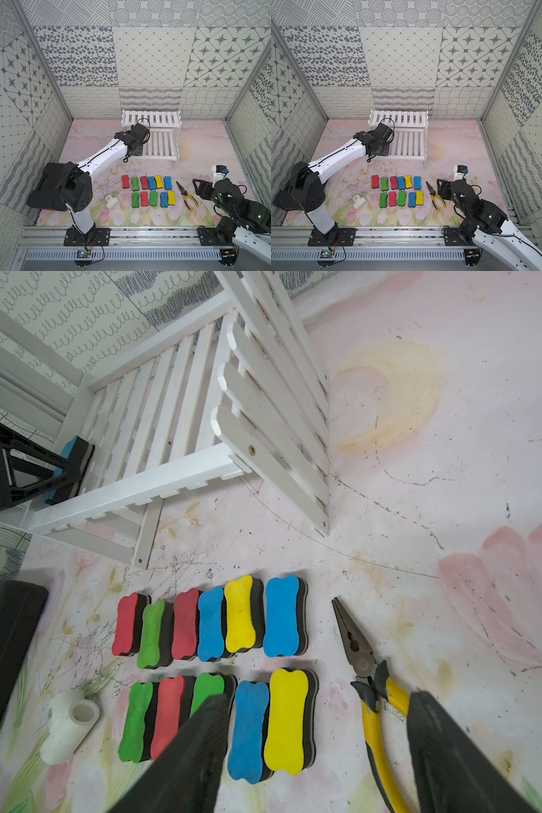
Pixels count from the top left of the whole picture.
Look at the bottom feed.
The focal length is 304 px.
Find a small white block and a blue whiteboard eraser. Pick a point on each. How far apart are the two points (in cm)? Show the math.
Small white block: pixel (70, 721), depth ≈ 35.1 cm
Blue whiteboard eraser: pixel (72, 452), depth ≈ 31.3 cm
Gap across the image ≈ 28.3 cm
Depth gap = 35.1 - 31.3 = 3.8 cm
Distance = √(gap across the image² + depth gap²) = √(28.3² + 3.8²) = 28.6 cm
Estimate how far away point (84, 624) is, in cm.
46.0
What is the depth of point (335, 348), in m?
0.42
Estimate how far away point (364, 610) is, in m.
0.28
